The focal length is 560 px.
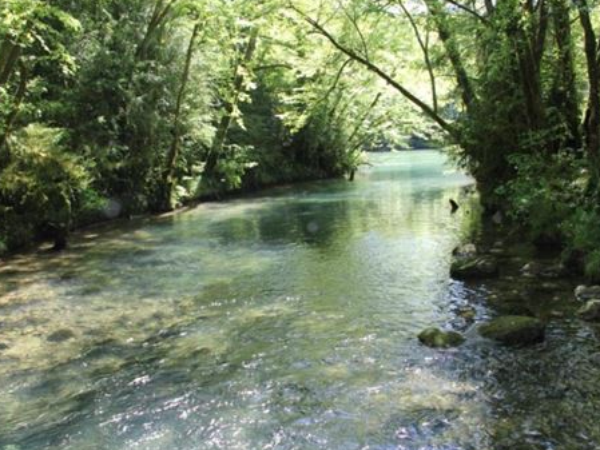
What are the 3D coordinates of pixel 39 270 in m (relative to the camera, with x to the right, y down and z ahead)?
(-6.39, 1.11, 13.70)

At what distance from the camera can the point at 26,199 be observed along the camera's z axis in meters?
16.2

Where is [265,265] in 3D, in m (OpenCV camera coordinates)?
(-0.84, 0.97, 13.50)

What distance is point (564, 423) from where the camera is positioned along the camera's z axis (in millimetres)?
5541

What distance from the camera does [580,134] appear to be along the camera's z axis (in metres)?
15.7

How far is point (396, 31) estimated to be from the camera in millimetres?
20683

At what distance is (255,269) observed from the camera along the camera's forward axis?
42.9ft

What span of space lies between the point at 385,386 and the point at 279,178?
3045 cm

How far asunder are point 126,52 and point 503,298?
17703mm

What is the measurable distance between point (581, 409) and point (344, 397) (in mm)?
2495

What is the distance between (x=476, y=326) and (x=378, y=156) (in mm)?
67301

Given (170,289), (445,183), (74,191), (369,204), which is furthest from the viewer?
(445,183)

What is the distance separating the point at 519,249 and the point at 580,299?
13.8ft

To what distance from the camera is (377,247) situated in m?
15.1

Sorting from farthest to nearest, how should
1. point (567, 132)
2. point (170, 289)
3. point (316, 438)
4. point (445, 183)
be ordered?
point (445, 183), point (567, 132), point (170, 289), point (316, 438)

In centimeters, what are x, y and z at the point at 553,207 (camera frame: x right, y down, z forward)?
(579, -40, 1269)

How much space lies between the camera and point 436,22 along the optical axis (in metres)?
16.5

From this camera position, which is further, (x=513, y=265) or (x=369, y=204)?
(x=369, y=204)

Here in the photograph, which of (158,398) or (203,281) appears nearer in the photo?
(158,398)

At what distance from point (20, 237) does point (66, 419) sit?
1157 cm

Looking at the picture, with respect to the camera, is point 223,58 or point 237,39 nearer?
point 237,39

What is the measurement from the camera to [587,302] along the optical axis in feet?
28.4

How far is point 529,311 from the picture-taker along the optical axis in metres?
8.80
